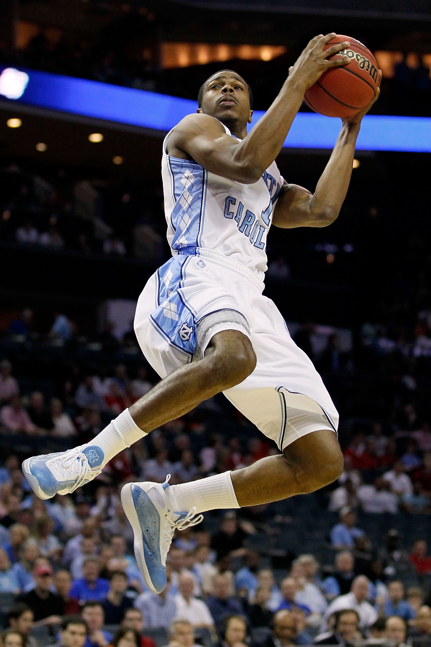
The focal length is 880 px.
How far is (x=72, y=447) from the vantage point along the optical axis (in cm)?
1213

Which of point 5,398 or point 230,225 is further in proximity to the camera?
point 5,398

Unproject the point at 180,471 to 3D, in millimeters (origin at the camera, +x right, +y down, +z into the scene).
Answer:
(-484, 2037, 12180)

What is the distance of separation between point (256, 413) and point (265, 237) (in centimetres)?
87

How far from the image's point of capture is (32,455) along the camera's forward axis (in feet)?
37.0

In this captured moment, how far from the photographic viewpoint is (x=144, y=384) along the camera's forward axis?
14703 millimetres

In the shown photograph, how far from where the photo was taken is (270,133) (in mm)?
3854

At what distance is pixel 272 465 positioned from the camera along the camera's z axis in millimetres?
4215

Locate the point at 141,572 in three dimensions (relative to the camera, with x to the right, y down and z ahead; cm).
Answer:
(-35, 118, 418)

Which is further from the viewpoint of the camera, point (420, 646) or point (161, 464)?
point (161, 464)

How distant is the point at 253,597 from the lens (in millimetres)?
9430

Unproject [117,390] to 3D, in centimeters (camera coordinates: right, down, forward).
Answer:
(-157, 108, 1416)

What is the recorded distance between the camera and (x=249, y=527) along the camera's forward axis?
1139cm

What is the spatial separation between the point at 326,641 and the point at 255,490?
4.42 metres

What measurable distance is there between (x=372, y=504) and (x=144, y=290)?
1014 cm

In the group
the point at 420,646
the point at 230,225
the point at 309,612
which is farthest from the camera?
the point at 309,612

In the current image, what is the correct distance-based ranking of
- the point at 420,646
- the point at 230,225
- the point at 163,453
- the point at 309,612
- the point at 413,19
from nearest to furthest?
1. the point at 230,225
2. the point at 420,646
3. the point at 309,612
4. the point at 163,453
5. the point at 413,19

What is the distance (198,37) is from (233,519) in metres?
18.7

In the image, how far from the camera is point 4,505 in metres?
9.45

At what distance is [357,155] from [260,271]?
59.0 ft

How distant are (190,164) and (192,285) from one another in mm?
631

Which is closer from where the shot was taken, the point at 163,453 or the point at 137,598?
the point at 137,598

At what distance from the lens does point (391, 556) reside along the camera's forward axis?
11898 millimetres
